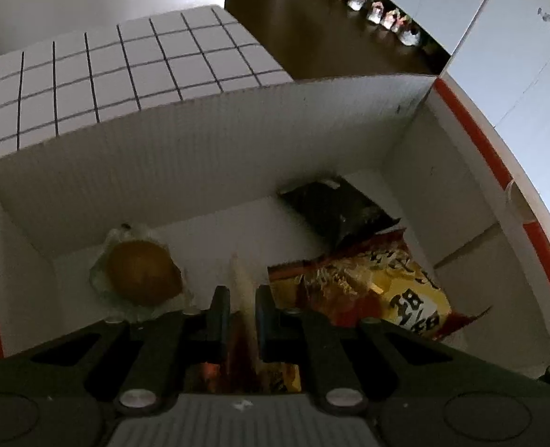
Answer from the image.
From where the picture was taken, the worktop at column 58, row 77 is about 285 millimetres away.
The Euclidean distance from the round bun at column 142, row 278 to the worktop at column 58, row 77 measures 247 millimetres.
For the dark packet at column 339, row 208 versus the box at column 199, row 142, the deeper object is the dark packet.
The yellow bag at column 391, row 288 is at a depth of 182 millimetres.
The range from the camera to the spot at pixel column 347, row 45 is 1715 millimetres.
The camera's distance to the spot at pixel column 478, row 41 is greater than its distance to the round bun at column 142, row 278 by 1185 millimetres.
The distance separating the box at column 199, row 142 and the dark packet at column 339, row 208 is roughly 103 millimetres.
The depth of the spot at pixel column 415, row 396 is 59 millimetres.
